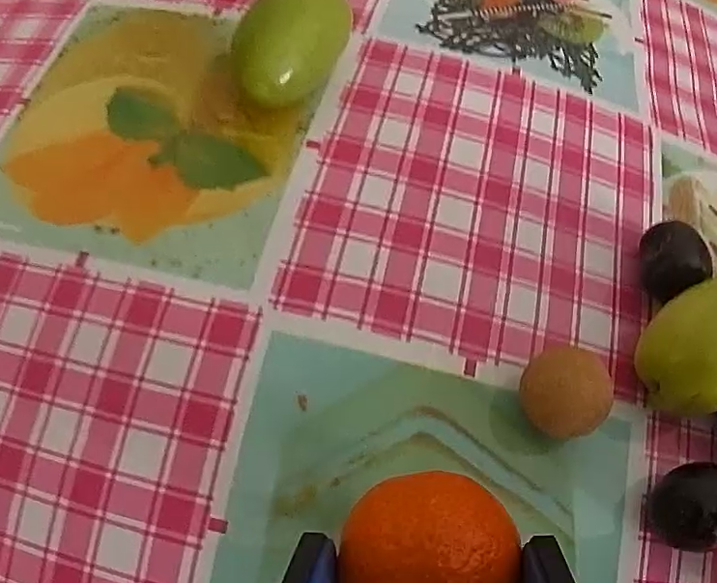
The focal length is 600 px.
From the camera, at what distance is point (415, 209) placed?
191mm

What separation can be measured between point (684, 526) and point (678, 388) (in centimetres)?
4.0

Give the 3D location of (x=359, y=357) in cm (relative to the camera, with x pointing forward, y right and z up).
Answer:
(16.6, 0.0, -1.8)

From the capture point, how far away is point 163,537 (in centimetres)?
13.9

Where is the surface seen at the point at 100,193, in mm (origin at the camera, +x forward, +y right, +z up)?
(182, -85, 34)

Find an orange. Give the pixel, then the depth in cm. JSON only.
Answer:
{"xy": [428, 582], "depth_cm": 10.1}

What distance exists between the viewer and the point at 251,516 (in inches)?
5.67

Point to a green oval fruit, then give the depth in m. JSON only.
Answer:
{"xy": [290, 40], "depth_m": 0.179}

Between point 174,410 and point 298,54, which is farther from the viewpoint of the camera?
point 298,54

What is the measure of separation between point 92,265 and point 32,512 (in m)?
0.075

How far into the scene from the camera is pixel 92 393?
0.153m

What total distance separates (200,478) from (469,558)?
0.254ft

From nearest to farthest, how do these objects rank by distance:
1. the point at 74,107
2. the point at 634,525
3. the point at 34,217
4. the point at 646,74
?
the point at 634,525 → the point at 34,217 → the point at 74,107 → the point at 646,74

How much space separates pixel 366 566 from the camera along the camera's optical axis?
0.344 ft

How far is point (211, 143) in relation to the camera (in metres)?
0.193

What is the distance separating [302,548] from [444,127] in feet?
0.510

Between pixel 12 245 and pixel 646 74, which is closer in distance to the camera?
pixel 12 245

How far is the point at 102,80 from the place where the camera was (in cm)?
20.3

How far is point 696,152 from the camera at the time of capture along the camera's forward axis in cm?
22.2
